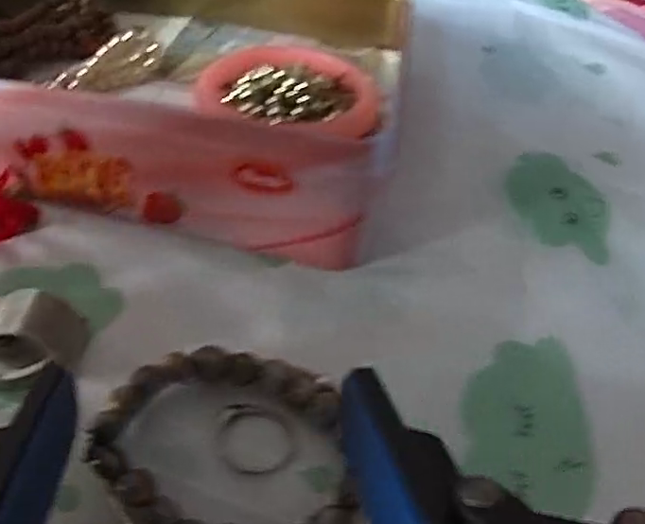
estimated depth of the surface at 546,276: 19.1 centimeters
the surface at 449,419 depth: 15.1 centimeters
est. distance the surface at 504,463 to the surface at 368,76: 17.4 centimeters
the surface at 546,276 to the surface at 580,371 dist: 3.8 centimeters
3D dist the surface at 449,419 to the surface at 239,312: 6.8 centimeters
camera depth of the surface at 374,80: 24.8 centimeters
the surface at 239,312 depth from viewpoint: 16.8 centimeters
